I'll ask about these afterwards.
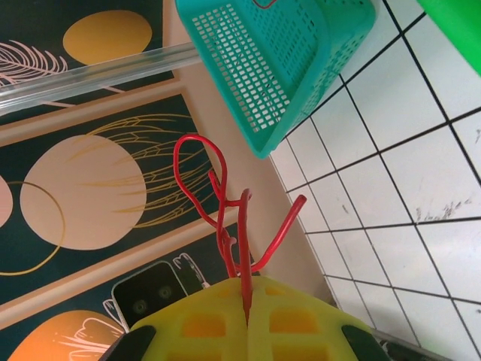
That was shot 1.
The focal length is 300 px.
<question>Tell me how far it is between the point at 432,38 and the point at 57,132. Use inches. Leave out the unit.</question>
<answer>27.6</answer>
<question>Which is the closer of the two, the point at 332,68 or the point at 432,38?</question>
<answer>point at 432,38</answer>
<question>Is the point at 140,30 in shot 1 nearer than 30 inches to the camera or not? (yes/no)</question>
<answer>yes</answer>
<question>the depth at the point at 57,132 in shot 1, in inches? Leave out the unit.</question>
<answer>25.8</answer>
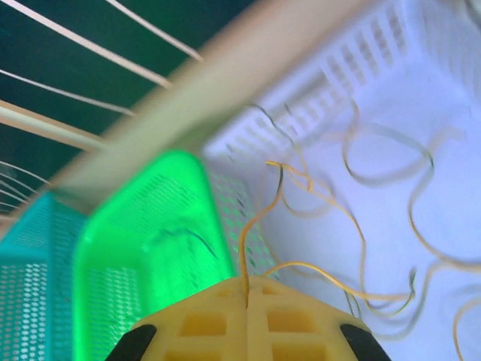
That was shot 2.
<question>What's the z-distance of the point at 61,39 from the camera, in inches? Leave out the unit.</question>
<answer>11.3</answer>
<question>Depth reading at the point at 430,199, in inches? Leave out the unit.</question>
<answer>10.2</answer>
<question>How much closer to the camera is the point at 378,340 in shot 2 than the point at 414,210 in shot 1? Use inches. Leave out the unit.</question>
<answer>4.1</answer>
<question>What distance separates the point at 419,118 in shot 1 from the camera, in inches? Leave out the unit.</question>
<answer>12.3</answer>
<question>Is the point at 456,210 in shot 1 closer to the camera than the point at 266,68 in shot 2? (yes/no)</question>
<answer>yes</answer>
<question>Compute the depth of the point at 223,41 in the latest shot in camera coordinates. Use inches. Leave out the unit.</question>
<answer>12.7</answer>
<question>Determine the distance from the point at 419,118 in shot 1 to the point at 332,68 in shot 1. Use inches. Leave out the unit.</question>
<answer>4.2</answer>
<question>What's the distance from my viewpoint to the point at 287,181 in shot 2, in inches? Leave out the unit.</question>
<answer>13.8</answer>
